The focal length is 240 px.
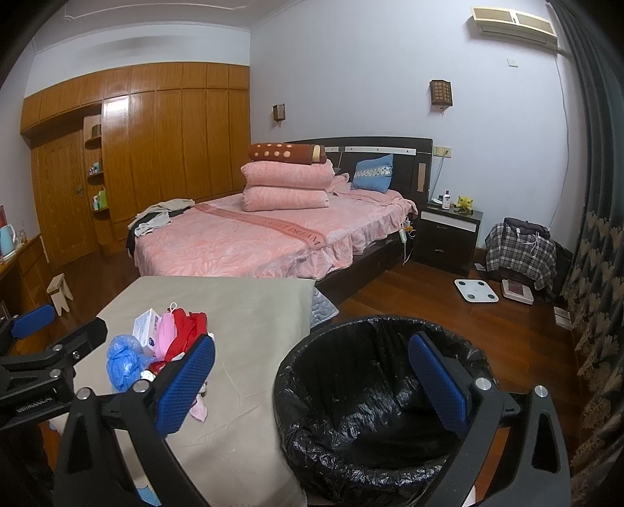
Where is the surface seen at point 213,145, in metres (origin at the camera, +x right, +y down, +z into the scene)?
(-1.453, -1.788, 3.017)

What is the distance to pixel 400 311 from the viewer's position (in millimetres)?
1297

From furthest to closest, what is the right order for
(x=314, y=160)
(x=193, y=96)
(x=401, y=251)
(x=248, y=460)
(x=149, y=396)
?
(x=193, y=96) → (x=401, y=251) → (x=314, y=160) → (x=248, y=460) → (x=149, y=396)

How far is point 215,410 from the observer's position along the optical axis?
0.28m

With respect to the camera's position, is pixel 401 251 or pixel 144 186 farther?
pixel 144 186

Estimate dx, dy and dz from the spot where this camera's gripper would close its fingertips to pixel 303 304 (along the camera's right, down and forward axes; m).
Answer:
(-0.021, 0.052, 0.426)

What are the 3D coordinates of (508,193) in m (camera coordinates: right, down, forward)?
(1.593, -0.590, 1.388)

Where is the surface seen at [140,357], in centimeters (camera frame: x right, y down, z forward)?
(-27.9, 14.8, 29.8)

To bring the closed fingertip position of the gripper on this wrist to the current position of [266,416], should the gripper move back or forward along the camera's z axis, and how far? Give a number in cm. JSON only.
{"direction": "forward", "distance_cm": 15.3}

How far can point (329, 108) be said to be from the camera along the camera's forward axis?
2.30m

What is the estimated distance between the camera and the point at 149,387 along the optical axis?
66 millimetres

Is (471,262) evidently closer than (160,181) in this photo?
Yes

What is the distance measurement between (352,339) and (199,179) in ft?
11.23

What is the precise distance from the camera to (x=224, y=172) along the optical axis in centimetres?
332.1

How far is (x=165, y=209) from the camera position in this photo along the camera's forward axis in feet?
5.51

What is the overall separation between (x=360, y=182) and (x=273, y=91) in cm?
214.2

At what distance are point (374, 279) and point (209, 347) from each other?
1.58m

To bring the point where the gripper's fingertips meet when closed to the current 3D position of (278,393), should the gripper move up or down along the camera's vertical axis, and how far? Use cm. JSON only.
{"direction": "down", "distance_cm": 14.0}

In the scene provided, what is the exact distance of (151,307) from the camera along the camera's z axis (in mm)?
518

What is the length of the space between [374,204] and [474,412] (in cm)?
179.3

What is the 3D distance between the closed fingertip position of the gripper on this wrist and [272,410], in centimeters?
23.9

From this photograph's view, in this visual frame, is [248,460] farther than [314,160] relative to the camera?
No

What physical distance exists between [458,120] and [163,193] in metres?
3.50

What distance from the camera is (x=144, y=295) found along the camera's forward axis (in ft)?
1.85

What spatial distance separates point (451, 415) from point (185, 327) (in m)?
0.41

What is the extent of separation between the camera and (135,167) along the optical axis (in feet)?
7.46

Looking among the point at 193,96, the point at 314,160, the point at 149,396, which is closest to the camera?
the point at 149,396
